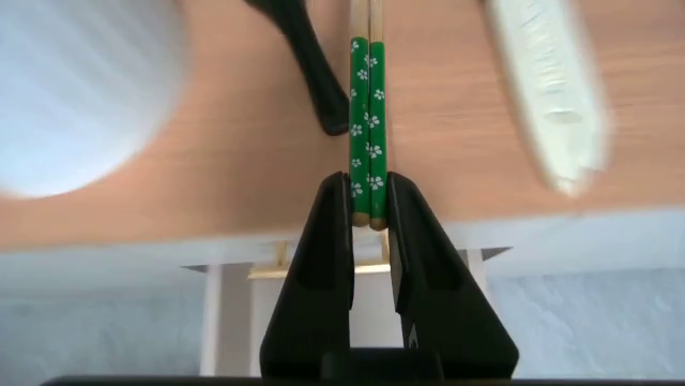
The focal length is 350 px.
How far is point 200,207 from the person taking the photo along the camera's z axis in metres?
0.20

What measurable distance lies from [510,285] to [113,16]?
3.041ft

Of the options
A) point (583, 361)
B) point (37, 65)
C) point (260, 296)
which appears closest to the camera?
point (37, 65)

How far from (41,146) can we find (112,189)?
40 mm

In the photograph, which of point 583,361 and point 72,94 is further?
point 583,361

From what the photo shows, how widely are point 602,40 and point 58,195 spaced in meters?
0.34

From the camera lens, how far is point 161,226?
0.20m

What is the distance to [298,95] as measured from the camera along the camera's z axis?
8.55 inches

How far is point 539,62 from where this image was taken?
0.658 feet

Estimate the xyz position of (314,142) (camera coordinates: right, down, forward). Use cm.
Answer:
(-1.5, -2.9, 20.4)

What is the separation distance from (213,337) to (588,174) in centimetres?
43.8

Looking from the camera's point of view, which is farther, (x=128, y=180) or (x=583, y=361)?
(x=583, y=361)

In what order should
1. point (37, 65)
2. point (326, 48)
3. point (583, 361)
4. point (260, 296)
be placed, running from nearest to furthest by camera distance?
point (37, 65) → point (326, 48) → point (260, 296) → point (583, 361)

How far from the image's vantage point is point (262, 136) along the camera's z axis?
0.21 metres

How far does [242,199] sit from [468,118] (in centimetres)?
13.3

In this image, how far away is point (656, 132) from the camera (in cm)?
18.2

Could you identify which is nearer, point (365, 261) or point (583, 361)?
point (365, 261)

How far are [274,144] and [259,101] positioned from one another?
0.107 ft

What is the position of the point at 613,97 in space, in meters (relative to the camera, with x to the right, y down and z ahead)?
(0.151, -0.053, 0.192)

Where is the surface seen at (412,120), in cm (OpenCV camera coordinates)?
(4.1, -4.1, 19.8)

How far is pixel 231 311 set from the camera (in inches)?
19.30

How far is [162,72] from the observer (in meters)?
0.22

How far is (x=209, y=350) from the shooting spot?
441mm
